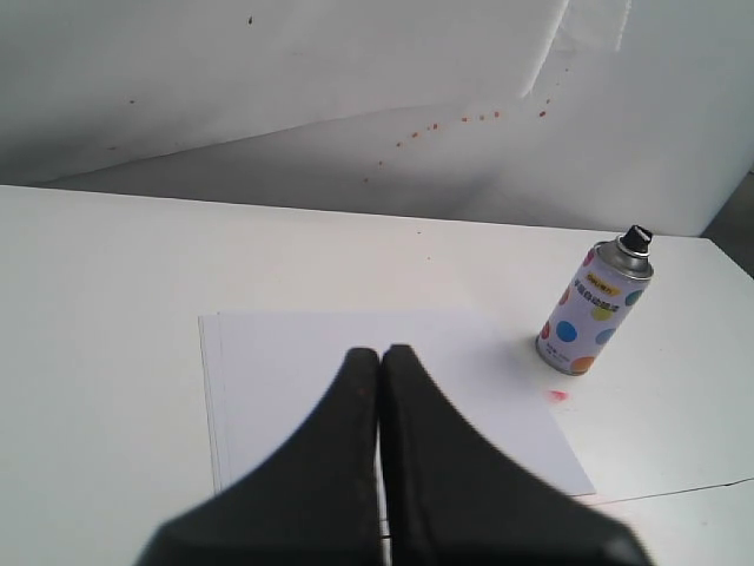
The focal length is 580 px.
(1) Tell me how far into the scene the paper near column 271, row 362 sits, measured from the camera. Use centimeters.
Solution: 51.7
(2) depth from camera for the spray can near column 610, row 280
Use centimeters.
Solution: 54.0
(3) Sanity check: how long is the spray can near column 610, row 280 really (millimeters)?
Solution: 167
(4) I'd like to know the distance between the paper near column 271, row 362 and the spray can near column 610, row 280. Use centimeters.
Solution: 32.0
